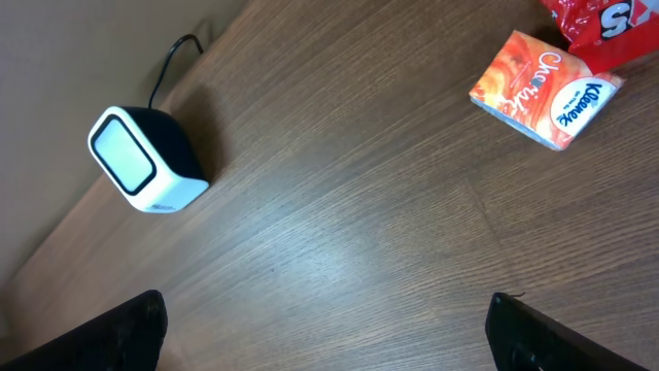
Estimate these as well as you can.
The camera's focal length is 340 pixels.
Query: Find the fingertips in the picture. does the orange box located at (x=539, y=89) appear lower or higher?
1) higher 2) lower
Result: 1) higher
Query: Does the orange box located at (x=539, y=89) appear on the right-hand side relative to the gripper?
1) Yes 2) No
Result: 1) Yes
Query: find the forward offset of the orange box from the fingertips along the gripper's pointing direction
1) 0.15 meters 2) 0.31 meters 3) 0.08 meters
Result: 1) 0.15 meters
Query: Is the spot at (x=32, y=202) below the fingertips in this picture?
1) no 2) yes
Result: 1) no
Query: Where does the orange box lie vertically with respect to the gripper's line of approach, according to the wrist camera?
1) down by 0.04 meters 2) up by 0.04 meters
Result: 2) up by 0.04 meters
